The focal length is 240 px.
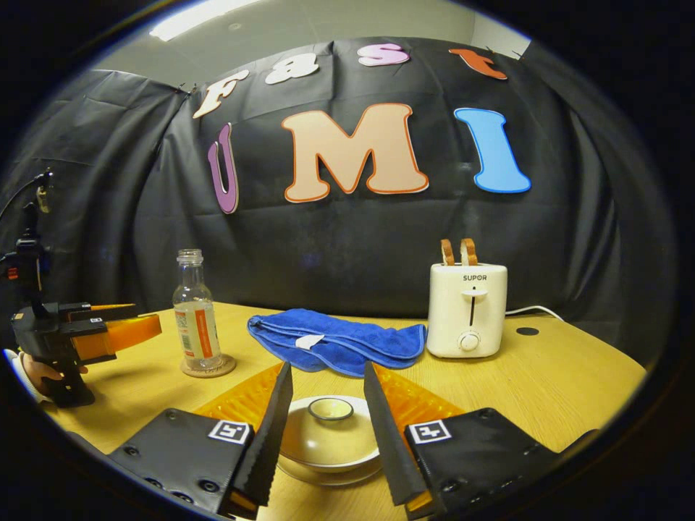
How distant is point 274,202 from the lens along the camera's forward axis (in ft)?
1.99

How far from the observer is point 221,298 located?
69.8cm

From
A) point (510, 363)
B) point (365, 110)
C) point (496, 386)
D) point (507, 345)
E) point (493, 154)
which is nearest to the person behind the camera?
point (496, 386)

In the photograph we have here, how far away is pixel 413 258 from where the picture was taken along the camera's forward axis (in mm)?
563

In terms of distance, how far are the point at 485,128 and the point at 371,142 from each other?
13.63 inches

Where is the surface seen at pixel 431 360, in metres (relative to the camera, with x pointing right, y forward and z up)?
(0.148, 0.347, -0.194)

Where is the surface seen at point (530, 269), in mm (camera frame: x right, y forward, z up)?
(481, 471, -23)

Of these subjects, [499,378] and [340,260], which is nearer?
[499,378]

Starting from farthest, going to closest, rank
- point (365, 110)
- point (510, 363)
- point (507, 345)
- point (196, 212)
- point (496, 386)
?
point (196, 212)
point (365, 110)
point (507, 345)
point (510, 363)
point (496, 386)

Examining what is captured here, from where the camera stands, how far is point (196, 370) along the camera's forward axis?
9.59 inches

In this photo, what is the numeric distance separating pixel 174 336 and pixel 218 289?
13.30 inches

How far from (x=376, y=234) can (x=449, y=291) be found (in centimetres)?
27.8

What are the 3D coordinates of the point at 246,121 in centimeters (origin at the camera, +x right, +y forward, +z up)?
(-33.1, 60.0, 54.2)

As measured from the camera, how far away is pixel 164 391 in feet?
0.58

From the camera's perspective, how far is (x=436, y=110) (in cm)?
49.9

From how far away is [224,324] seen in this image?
1.591 ft

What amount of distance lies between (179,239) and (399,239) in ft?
2.25

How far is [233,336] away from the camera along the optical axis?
1.358 ft

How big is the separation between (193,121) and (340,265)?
0.82 metres

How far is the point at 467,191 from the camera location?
1.674ft

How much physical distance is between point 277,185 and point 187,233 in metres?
0.36

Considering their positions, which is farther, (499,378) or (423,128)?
(423,128)

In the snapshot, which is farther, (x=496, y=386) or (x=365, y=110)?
(x=365, y=110)
